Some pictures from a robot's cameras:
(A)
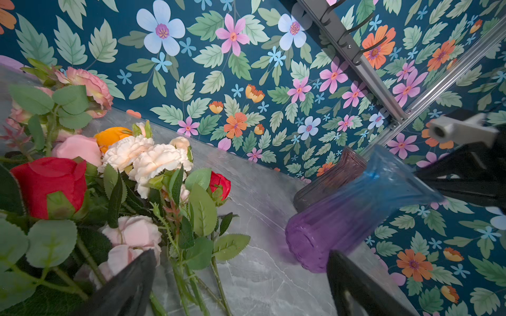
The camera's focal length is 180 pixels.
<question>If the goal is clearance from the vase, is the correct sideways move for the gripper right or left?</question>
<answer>left</answer>
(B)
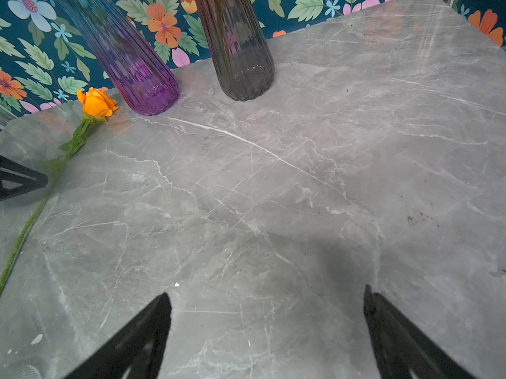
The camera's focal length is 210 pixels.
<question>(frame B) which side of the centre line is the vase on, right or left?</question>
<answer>left</answer>
